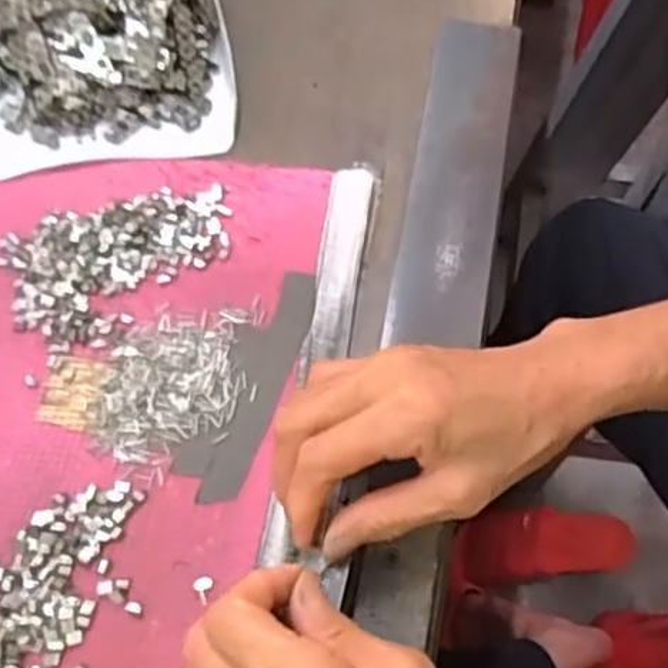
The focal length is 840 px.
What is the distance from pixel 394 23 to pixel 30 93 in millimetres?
212

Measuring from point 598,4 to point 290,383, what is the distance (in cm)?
112.1

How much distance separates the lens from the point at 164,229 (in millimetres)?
452

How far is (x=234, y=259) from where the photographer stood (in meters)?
0.445

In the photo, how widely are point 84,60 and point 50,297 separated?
5.43 inches

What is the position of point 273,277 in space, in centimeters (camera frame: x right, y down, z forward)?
(-2.8, -2.7, 43.7)

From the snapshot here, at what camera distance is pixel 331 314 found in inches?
16.65

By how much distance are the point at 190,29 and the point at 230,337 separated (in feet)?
0.626

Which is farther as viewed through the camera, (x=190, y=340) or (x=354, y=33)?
(x=354, y=33)

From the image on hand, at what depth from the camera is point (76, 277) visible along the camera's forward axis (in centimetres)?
44.7

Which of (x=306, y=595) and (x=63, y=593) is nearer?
(x=306, y=595)

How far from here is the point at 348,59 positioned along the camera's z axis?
20.57 inches

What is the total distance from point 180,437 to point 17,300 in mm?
115

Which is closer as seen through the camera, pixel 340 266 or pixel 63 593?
pixel 63 593

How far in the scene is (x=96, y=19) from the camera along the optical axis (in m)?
0.492

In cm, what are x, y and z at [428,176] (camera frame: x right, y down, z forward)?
(5.3, -8.4, 45.9)

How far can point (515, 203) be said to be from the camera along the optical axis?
1163mm

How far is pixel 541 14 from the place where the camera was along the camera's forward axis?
4.699ft

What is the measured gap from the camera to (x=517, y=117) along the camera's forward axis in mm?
1417

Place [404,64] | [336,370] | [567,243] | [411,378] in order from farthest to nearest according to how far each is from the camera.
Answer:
[567,243] > [404,64] > [336,370] > [411,378]

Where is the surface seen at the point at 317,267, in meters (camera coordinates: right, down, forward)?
(-0.006, -0.033, 0.436)

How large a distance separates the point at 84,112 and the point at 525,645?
1.990ft

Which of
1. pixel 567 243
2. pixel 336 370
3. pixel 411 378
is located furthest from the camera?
pixel 567 243
